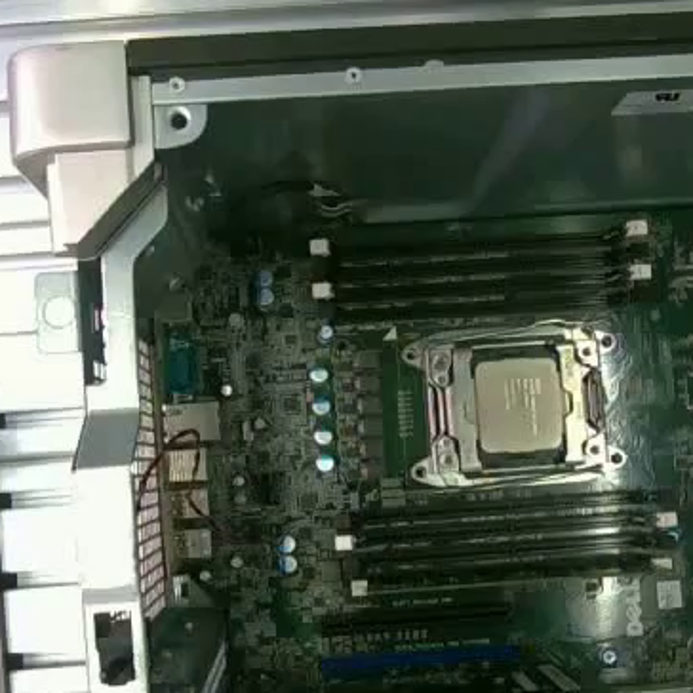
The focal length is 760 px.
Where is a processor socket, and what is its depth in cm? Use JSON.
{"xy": [514, 395], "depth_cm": 35.2}
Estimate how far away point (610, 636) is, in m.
0.357
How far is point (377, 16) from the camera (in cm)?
38.3
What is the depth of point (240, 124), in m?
0.231
